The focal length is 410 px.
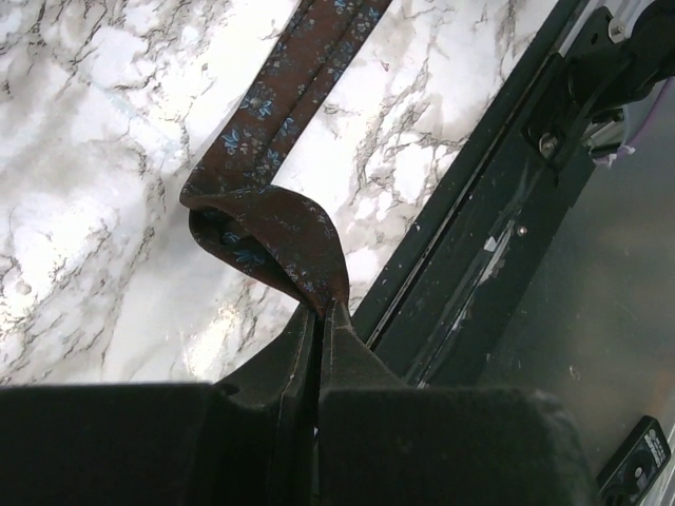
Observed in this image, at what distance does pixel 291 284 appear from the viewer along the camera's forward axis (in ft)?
0.465

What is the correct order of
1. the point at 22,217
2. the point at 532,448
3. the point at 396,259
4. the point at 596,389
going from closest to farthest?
the point at 532,448, the point at 22,217, the point at 396,259, the point at 596,389

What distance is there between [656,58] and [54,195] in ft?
1.600

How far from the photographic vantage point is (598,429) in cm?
52.0

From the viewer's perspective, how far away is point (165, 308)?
0.971 ft

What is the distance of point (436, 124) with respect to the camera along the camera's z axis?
0.389 m

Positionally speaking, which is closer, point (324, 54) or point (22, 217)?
point (22, 217)

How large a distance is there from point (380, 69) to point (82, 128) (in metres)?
0.237

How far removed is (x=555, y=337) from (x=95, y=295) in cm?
46.4

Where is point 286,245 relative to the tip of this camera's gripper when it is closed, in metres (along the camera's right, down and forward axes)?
(-0.013, -0.023, -0.003)

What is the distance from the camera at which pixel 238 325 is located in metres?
0.320

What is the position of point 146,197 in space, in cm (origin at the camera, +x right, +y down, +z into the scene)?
(-13.5, -4.2, 28.6)

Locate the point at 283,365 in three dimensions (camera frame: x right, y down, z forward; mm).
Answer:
(-12, 23, 87)

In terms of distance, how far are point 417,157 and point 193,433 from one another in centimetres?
37.4

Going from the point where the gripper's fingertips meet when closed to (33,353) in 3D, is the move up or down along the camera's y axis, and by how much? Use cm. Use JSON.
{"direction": "down", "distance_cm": 4.3}

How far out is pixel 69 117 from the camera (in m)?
0.264

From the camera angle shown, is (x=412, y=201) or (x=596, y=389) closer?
(x=412, y=201)

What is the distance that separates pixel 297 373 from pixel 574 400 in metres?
0.528

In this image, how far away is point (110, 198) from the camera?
10.91 inches

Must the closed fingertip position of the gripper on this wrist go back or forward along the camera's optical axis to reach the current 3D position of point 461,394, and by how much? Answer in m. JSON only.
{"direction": "back", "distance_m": 0.116}

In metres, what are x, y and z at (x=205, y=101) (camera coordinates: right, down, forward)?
(-0.099, -0.114, 0.299)

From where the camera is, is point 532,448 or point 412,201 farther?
point 412,201

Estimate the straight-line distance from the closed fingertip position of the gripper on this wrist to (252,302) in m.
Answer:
0.186

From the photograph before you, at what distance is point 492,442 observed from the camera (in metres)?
0.030

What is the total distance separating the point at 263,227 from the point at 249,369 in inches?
2.94

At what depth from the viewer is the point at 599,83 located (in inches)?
16.18

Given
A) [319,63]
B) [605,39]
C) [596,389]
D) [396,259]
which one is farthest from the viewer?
[596,389]
